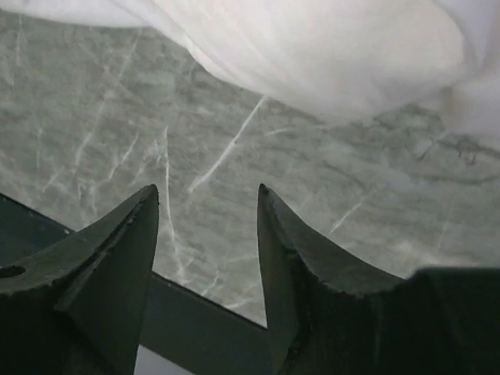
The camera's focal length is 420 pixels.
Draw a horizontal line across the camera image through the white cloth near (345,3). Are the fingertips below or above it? below
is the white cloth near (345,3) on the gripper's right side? yes
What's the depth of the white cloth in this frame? 11.3 centimeters
